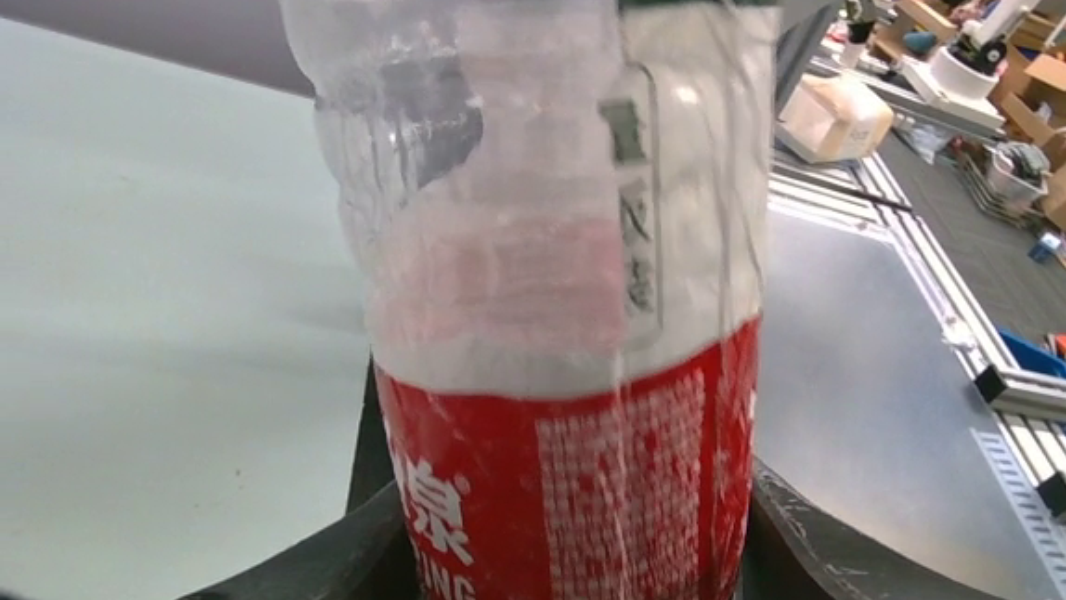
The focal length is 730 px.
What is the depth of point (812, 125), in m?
0.882
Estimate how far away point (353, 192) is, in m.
0.077
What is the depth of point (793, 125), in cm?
89.4
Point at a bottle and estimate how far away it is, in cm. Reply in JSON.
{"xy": [546, 99], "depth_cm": 6.7}
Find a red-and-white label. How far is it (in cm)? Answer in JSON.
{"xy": [580, 522], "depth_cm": 8.6}
